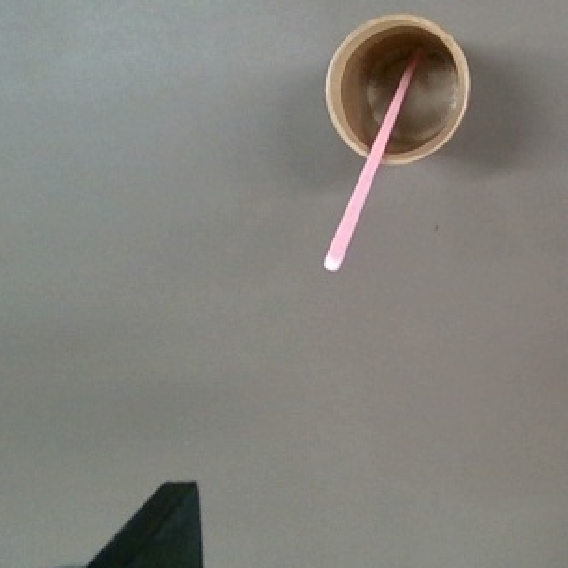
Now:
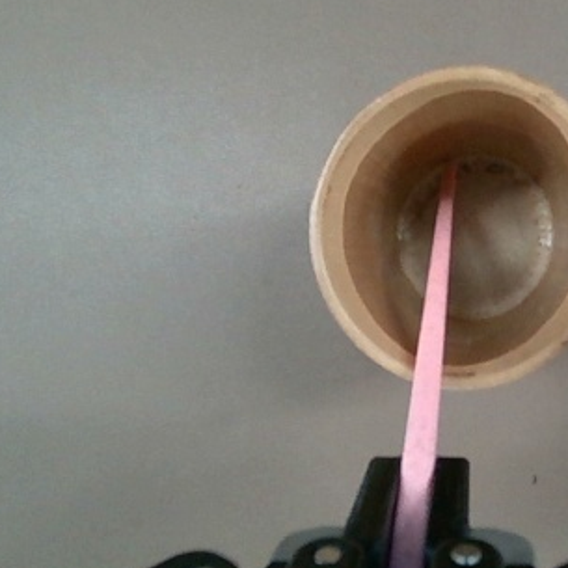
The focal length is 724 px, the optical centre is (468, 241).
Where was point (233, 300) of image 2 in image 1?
[259, 118]
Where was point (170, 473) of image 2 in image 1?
[223, 220]
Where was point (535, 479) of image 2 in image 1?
[437, 228]
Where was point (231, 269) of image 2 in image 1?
[258, 99]
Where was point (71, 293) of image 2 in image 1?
[159, 111]
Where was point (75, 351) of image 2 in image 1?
[163, 146]
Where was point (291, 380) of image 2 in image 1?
[295, 167]
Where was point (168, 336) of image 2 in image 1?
[220, 139]
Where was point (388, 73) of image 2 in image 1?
out of view
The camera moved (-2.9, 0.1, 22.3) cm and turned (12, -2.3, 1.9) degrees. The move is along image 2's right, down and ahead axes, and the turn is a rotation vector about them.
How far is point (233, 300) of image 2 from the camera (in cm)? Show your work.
In image 1: (259, 118)
Lens distortion: small
With the camera's turn undone = (259, 118) rotated by (-12, 2.3, -1.9) degrees = (291, 278)
Shift in x = 291 - 233 = 58 px
Pixels from centre = 291 - 468 = -177 px
Depth = (focal length · move right - pixels from centre · move ahead) / shift = (724 · (-2.9) - (-177) · 22.3) / 58 = (-2099.6 - (-3947.1)) / 58 = 1847.5 / 58 = 31.9 cm
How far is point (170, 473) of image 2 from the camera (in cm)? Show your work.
In image 1: (223, 220)
Lens distortion: small
With the camera's turn undone = (223, 220) rotated by (-12, 2.3, -1.9) degrees = (253, 380)
Shift in y = 380 - 473 = -93 px
Pixels from centre = 380 - 241 = 139 px
Depth = (focal length · move down - pixels from centre · move ahead) / shift = (724 · 0.1 - 139 · 22.3) / (-93) = (72.4 - 3099.7) / (-93) = -3027.3 / (-93) = 32.6 cm
